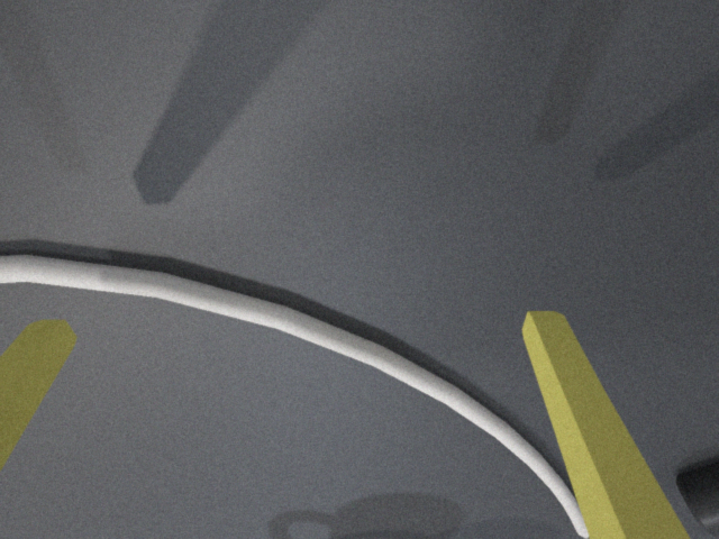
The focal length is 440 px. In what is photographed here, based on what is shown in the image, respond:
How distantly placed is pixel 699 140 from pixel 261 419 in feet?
0.50

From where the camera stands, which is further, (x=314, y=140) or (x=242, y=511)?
(x=242, y=511)

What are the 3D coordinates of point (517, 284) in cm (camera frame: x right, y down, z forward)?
(4.3, 0.4, 12.0)

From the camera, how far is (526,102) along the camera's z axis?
8.8 cm

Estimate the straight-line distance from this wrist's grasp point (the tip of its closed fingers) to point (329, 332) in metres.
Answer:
0.04

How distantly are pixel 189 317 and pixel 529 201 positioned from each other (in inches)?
3.78

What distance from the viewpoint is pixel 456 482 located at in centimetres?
19.9

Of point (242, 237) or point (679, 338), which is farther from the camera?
point (679, 338)

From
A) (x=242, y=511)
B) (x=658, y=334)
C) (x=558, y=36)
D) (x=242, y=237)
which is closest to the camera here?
(x=558, y=36)

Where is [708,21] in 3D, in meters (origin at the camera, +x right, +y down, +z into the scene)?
(0.062, -0.044, 0.079)

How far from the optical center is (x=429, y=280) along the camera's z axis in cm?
11.8

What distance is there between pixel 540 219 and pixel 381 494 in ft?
0.52

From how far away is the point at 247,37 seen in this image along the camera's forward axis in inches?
3.11

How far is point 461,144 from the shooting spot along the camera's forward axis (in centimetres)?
9.3

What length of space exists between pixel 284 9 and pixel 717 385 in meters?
0.18

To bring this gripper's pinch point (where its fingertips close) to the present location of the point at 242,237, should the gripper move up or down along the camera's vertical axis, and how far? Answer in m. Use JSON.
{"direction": "up", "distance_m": 0.019}

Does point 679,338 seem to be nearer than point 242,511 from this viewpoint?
Yes

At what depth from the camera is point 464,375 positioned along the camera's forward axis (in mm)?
147

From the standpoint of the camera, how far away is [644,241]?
0.364ft

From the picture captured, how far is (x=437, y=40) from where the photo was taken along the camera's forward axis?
80mm

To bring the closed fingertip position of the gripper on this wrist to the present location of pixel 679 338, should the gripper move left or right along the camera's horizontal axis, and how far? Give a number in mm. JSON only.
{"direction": "right", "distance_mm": 112}

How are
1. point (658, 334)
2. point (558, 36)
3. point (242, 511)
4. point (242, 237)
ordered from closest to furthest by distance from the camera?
point (558, 36) < point (242, 237) < point (658, 334) < point (242, 511)

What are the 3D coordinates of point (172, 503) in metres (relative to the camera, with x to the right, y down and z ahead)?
(-0.089, 0.111, 0.209)

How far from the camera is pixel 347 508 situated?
0.708 ft

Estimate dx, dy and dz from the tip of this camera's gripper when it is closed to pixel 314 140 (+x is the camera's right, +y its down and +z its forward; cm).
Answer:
(0.4, -3.8, 0.1)

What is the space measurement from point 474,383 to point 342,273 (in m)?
0.07
